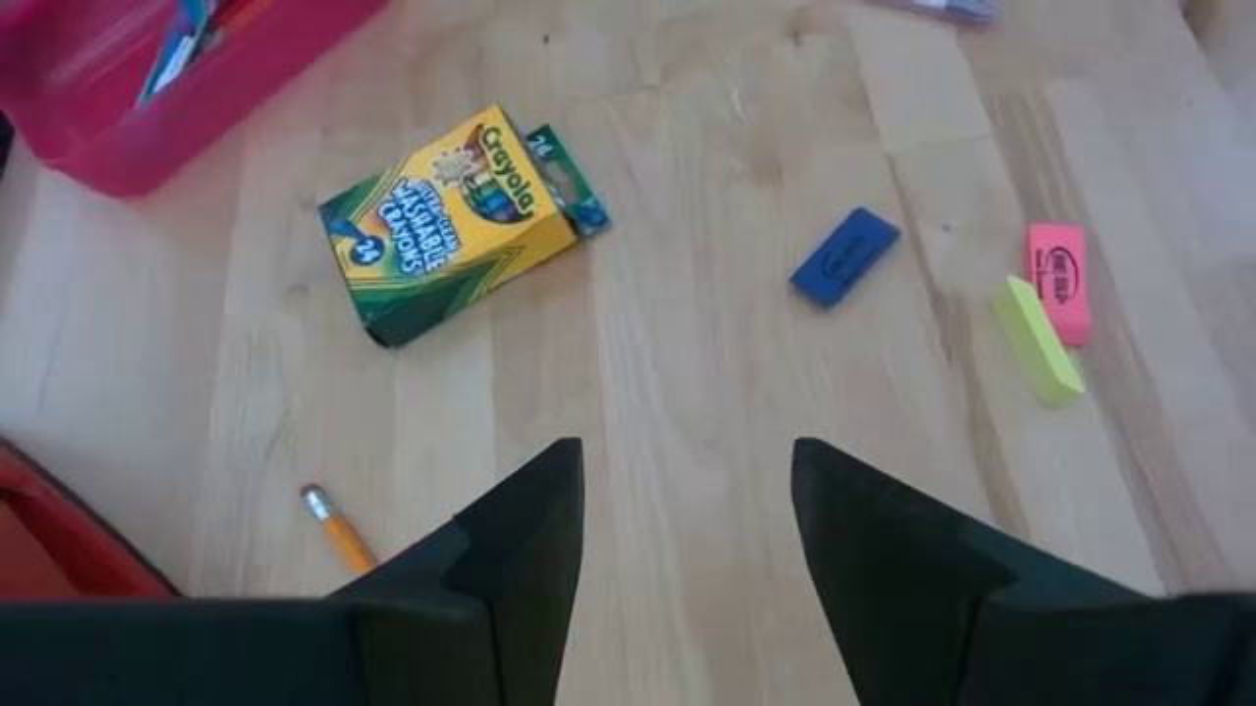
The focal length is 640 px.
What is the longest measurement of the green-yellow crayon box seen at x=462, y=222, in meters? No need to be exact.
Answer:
The object referred to as the green-yellow crayon box seen at x=462, y=222 is roughly 0.11 m long.
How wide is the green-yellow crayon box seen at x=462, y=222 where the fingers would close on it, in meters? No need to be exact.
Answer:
The width across the green-yellow crayon box seen at x=462, y=222 works out to 0.07 m.
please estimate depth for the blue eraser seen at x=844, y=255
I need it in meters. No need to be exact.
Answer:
The blue eraser seen at x=844, y=255 has a depth from the camera of 0.26 m.
